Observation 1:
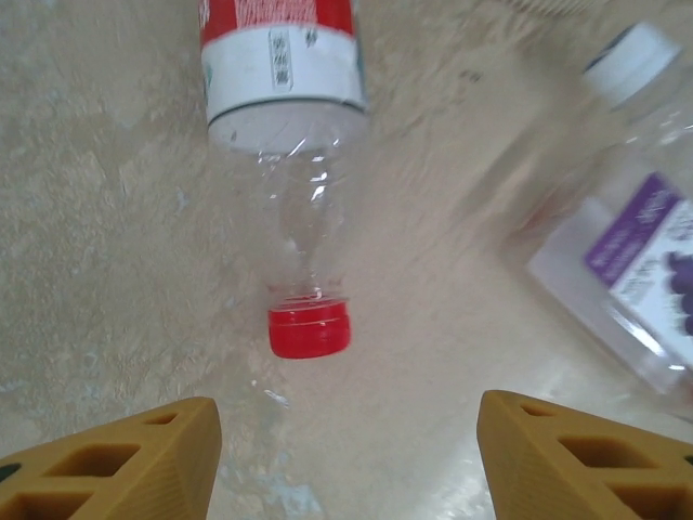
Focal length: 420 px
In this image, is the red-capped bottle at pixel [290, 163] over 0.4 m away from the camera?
No
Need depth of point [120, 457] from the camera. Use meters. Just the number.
0.071
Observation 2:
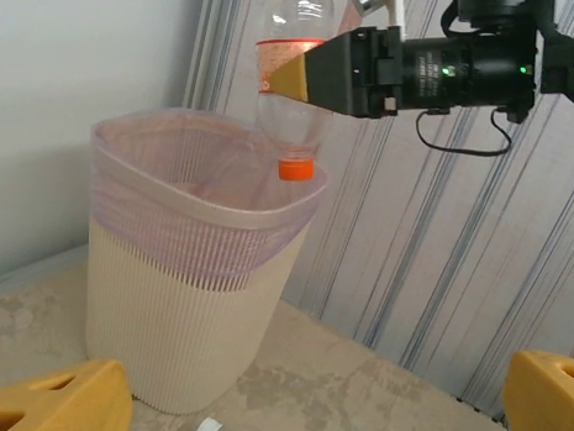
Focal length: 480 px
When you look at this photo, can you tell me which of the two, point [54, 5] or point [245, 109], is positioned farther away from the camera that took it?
point [245, 109]
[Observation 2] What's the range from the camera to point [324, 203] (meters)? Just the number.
0.862
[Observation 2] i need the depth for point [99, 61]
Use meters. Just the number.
0.787
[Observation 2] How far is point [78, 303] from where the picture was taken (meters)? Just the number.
0.727
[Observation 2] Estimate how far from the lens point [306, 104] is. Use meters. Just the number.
0.387
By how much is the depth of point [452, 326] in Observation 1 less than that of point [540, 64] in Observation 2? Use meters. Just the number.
0.150
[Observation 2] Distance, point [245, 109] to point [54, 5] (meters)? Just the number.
0.342
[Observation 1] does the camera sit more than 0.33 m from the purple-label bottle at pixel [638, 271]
No
